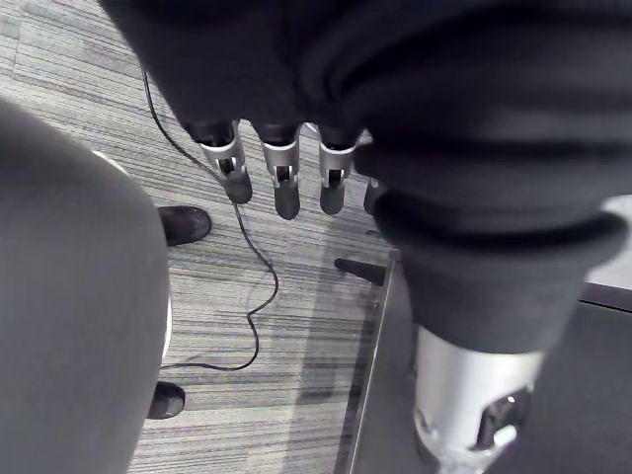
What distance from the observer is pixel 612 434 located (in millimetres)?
235

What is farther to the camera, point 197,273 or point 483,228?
point 197,273

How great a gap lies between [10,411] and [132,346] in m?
0.072

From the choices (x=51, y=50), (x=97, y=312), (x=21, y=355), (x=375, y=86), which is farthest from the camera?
(x=51, y=50)

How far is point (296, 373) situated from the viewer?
2.285ft

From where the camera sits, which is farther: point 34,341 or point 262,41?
point 34,341

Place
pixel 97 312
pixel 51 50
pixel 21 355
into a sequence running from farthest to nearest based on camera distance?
1. pixel 51 50
2. pixel 97 312
3. pixel 21 355

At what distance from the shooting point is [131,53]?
50.0cm

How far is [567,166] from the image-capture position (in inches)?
2.12

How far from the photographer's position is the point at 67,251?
14.5 cm

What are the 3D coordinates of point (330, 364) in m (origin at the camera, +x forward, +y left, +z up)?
(0.726, -0.014, -0.289)

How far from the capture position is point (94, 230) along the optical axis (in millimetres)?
163

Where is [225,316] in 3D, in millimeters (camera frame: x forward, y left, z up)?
(616, 205, -145)

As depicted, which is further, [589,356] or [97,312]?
[589,356]

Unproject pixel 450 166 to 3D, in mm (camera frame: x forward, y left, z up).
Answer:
(61, -26, 16)

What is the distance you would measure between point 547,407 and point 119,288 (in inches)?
14.51

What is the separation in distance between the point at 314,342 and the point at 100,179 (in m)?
0.596

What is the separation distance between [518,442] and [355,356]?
474mm

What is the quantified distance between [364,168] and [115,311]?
6.67 inches

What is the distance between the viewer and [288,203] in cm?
17.9

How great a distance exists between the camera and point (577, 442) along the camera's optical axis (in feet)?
0.839

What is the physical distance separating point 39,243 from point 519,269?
0.597 feet

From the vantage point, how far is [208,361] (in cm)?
61.6
